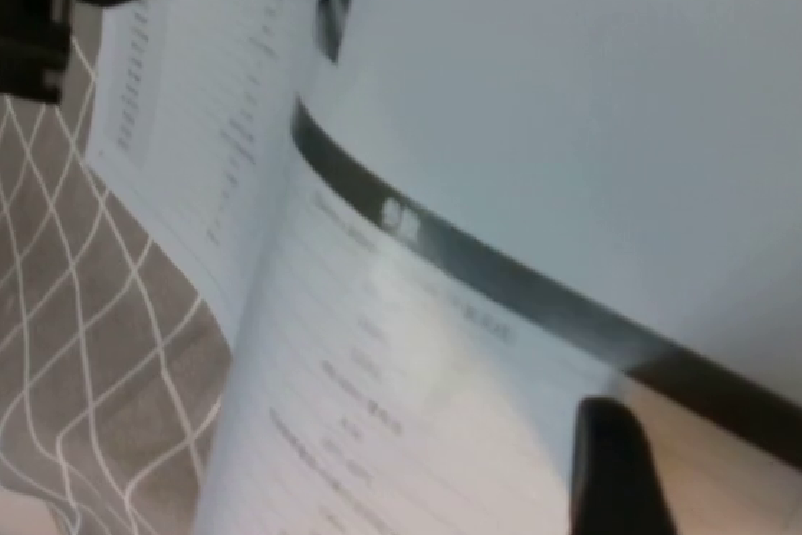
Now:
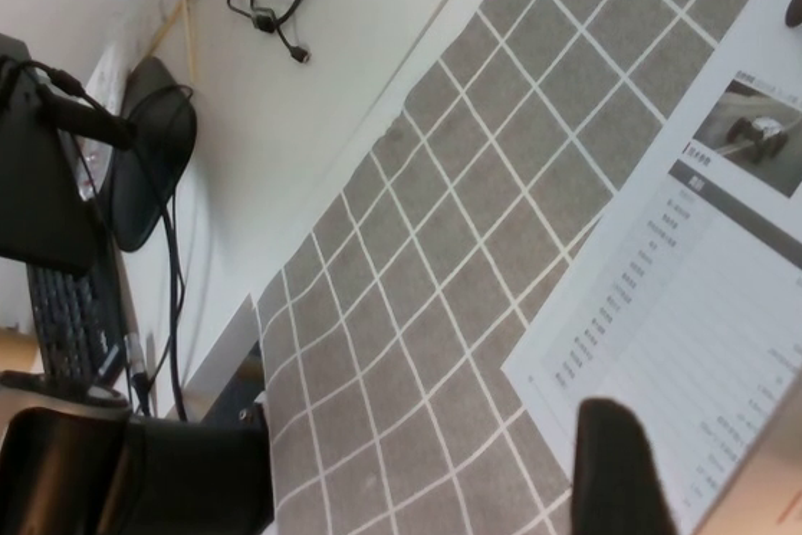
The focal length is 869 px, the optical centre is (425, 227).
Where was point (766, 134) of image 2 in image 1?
out of view
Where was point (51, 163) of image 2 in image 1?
out of view
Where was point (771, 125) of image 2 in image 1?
out of view
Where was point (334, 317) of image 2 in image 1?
out of view
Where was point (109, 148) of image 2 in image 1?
out of view
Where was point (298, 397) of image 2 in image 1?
out of view
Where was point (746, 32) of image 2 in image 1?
out of view
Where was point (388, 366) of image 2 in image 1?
[24, 188]
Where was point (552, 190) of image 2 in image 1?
out of view
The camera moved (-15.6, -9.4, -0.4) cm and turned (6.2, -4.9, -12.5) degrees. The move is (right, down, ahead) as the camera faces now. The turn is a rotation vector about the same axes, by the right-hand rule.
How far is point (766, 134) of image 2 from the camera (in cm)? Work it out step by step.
Match in image 1: out of view, so can't triangulate
Depth ≈ 33.8 cm
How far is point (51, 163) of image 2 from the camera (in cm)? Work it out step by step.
Match in image 1: out of view, so can't triangulate
Depth ≈ 80.8 cm
